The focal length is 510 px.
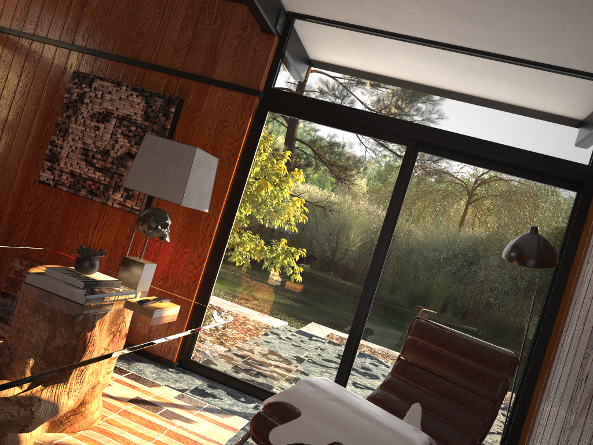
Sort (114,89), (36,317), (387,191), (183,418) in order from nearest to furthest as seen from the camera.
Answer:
(36,317) → (183,418) → (387,191) → (114,89)

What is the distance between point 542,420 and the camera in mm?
2719

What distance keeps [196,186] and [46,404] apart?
109 centimetres

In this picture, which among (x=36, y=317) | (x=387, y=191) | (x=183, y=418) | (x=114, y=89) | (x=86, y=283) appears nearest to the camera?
(x=36, y=317)

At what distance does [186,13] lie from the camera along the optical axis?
368cm

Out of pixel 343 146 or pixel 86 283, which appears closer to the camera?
pixel 86 283

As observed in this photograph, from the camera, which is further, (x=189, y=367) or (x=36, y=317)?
(x=189, y=367)

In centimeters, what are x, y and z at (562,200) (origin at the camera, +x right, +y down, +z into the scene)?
(162, -14, 314)

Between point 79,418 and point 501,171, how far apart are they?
8.91 feet

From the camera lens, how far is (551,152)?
10.3 feet

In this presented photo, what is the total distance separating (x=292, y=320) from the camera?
340 centimetres

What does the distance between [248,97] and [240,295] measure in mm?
1351

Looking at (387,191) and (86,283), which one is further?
(387,191)

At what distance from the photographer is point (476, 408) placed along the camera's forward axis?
246cm

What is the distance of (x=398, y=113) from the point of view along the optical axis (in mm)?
3361

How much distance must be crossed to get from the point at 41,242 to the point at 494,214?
3.18 meters

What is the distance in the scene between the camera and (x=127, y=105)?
3646 mm

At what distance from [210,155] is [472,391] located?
173cm

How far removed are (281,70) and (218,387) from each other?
2.19 m

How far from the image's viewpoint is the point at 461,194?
3.27 metres

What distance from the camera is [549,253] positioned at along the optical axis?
247 centimetres

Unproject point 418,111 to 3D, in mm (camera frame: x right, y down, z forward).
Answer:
(791, -720, 3333)

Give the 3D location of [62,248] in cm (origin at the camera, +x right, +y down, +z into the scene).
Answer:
(-170, 19, 374)
